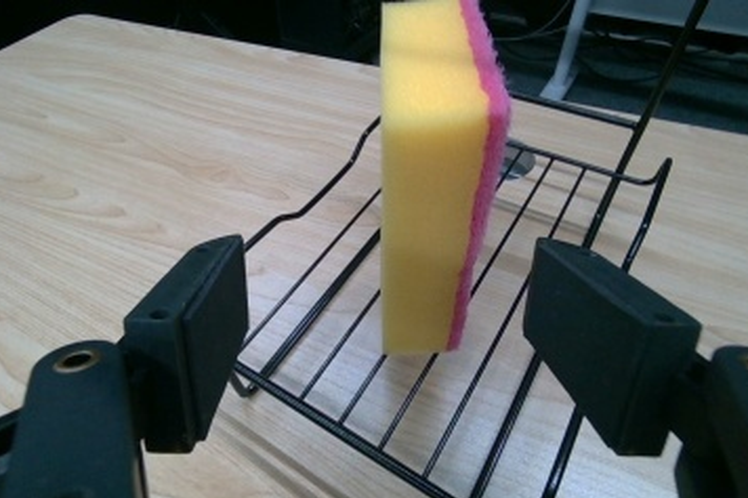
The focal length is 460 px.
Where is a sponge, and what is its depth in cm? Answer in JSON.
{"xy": [444, 97], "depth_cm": 10.6}
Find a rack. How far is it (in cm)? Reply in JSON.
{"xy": [429, 412], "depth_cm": 20.1}
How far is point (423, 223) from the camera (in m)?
0.125
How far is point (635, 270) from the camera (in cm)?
24.1
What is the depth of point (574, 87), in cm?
153.5
